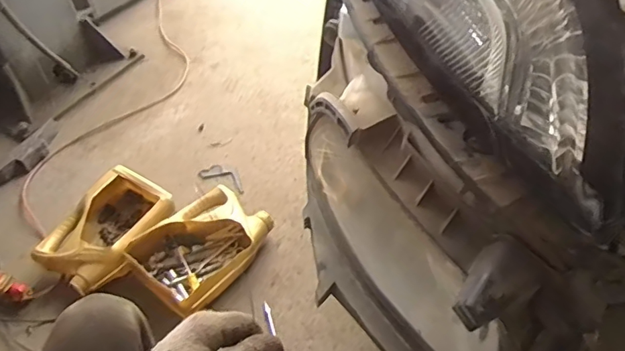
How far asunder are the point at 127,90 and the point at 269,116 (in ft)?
1.56

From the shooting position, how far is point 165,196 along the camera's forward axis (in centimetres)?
118.5

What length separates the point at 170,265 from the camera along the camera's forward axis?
114.5 centimetres

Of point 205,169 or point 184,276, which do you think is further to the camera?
point 205,169

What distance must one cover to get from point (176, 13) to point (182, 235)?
1084mm

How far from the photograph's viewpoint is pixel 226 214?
1.16m

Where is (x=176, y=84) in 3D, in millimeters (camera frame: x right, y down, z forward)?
(-448, -298, 1634)

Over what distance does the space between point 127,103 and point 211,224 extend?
0.60 meters

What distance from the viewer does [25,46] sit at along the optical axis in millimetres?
1542

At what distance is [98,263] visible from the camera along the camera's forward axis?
1.10 metres

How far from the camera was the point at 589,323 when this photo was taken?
9.98 inches

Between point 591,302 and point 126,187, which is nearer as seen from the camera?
point 591,302

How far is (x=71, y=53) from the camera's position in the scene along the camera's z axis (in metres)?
1.66

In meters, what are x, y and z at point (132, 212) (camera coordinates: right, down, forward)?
(-0.468, 0.097, 1.294)

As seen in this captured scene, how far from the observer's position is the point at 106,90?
5.294 feet

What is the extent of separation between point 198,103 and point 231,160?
0.29m

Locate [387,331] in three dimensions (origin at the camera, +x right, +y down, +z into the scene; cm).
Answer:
(5.6, 11.8, 37.5)

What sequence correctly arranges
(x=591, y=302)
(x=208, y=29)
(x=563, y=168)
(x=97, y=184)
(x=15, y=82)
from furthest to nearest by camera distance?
1. (x=208, y=29)
2. (x=15, y=82)
3. (x=97, y=184)
4. (x=591, y=302)
5. (x=563, y=168)

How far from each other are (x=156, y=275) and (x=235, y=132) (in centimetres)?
51.2

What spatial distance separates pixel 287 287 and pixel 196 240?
251 mm

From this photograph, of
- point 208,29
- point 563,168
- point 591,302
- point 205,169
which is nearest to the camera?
point 563,168

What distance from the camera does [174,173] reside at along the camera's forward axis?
1.40m

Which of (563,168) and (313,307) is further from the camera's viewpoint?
(313,307)
